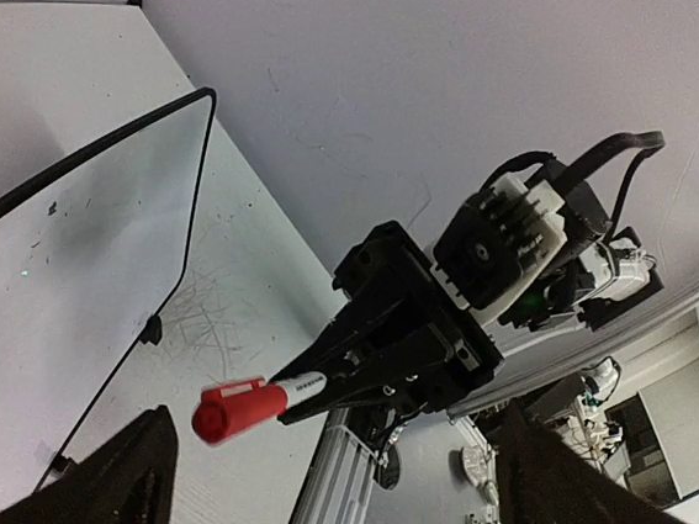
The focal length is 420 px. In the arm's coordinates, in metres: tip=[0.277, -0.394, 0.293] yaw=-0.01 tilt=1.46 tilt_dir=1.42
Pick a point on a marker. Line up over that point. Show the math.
Marker: at (232, 407)
Spot straight below the gripper: (30, 495)
Offset right in the picture ≈ -0.016 m (measured parallel to the ground, though from here the point appears right of the landing spot)
Offset up in the picture ≈ 0.008 m
Picture right, in the arm's axes = (cos(yaw), sin(yaw)) = (cos(-0.01), sin(-0.01)) = (1.000, -0.010)
Picture up, in the arm's axes = (-sin(yaw), cos(yaw)) = (0.010, 1.000)
Move = offset right × picture right + offset up × picture up = -0.016 × (1.000, -0.010) + 0.008 × (0.010, 1.000) = (-0.016, 0.008) m
Goal = tip + move = (0.277, -0.394) + (-0.016, 0.008) = (0.261, -0.386) m
Distance to move = √((-0.016)² + 0.008²) = 0.018 m
Lined up before the move (within 0.02 m)? 0.018 < 0.02, so yes
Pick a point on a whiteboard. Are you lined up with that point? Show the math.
Whiteboard: at (65, 265)
Spot straight below the gripper: (30, 495)
Offset right in the picture ≈ -0.066 m (measured parallel to the ground, though from here the point appears right of the landing spot)
Offset up in the picture ≈ 0.097 m
Picture right, in the arm's axes = (cos(yaw), sin(yaw)) = (cos(-0.01), sin(-0.01)) = (1.000, -0.010)
Picture up, in the arm's axes = (-sin(yaw), cos(yaw)) = (0.010, 1.000)
Move = offset right × picture right + offset up × picture up = -0.066 × (1.000, -0.010) + 0.097 × (0.010, 1.000) = (-0.065, 0.098) m
Goal = tip + move = (0.277, -0.394) + (-0.065, 0.098) = (0.212, -0.296) m
Distance to move = √((-0.065)² + 0.098²) = 0.118 m
Lined up (within 0.02 m)? 0.118 ≥ 0.02, so no
